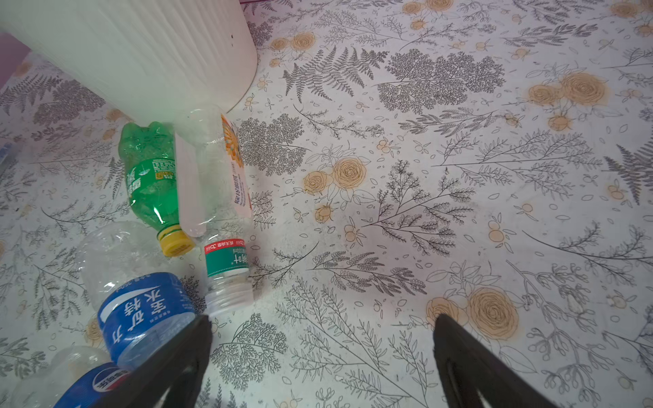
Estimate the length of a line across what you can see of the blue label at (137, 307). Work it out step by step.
True size ≈ 4.3 cm
Edge pixels: (123, 284), (150, 327)
Size in the image = √((150 - 123)² + (327 - 284)²) = 51 px
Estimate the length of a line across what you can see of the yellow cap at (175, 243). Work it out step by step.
True size ≈ 3.1 cm
Edge pixels: (166, 228), (182, 254)
Size in the image = √((182 - 166)² + (254 - 228)²) = 31 px
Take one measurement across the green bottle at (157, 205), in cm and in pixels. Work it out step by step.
True size ≈ 14.9 cm
Edge pixels: (143, 127), (167, 256)
Size in the image = √((167 - 143)² + (256 - 127)²) = 131 px
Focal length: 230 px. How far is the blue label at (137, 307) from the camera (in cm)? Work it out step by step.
Distance = focal length · true size / size in the image = 230 · 4.3 / 51 = 19.4 cm
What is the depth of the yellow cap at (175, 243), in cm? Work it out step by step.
Distance = focal length · true size / size in the image = 230 · 3.1 / 31 = 23.0 cm
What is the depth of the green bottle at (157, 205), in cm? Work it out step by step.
Distance = focal length · true size / size in the image = 230 · 14.9 / 131 = 26.2 cm
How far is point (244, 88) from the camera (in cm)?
33.9
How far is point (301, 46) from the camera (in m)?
0.36
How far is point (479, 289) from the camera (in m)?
0.20
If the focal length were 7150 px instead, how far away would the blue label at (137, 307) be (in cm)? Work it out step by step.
Distance = focal length · true size / size in the image = 7150 · 4.3 / 51 = 602.8 cm
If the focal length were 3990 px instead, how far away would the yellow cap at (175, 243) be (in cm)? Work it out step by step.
Distance = focal length · true size / size in the image = 3990 · 3.1 / 31 = 399.0 cm
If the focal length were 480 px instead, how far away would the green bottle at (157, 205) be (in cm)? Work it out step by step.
Distance = focal length · true size / size in the image = 480 · 14.9 / 131 = 54.6 cm
